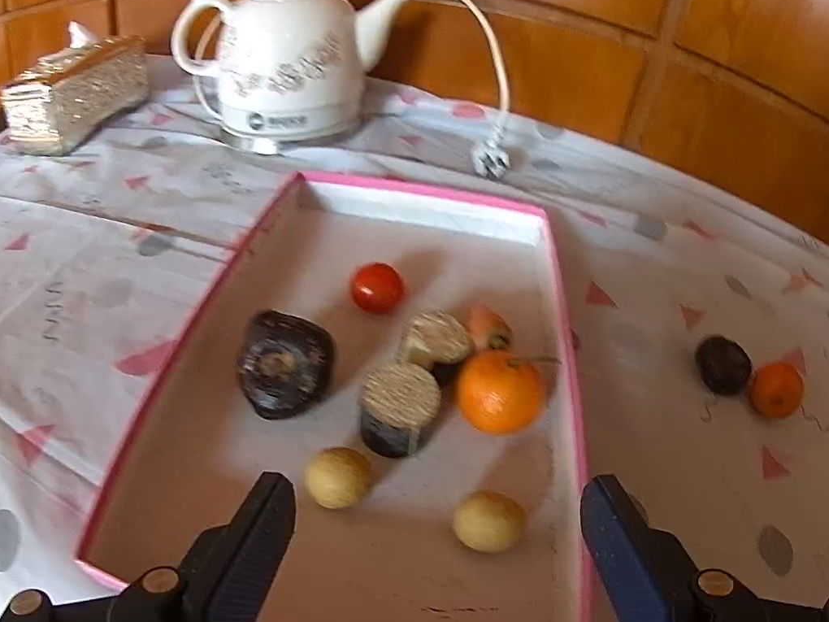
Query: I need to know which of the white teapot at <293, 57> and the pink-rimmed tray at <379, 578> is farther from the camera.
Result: white teapot
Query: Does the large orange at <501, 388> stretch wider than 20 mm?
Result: Yes.
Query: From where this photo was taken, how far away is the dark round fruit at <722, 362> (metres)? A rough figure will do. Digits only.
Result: 0.28
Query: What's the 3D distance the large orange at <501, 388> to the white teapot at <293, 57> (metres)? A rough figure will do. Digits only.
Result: 0.34
